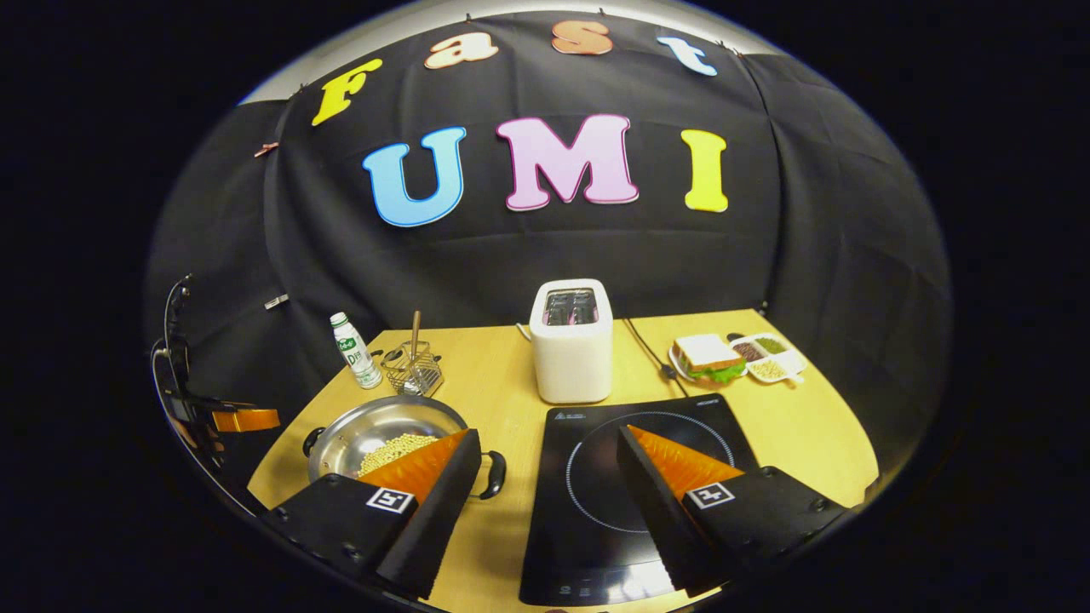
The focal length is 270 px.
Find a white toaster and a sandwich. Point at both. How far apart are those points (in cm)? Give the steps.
White toaster: at (569, 313), depth ≈ 45.0 cm
Sandwich: at (705, 356), depth ≈ 44.7 cm
Offset across the image ≈ 27.5 cm
Depth offset = 45.0 − 44.7 = 0.3 cm
Total distance = √(offset across the image² + depth offset²) = √(27.5² + 0.3²) = 27.5 cm
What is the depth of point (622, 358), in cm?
56.7
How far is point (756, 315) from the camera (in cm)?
62.8
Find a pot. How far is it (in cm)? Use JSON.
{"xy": [395, 415], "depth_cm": 38.4}
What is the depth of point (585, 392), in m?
0.437
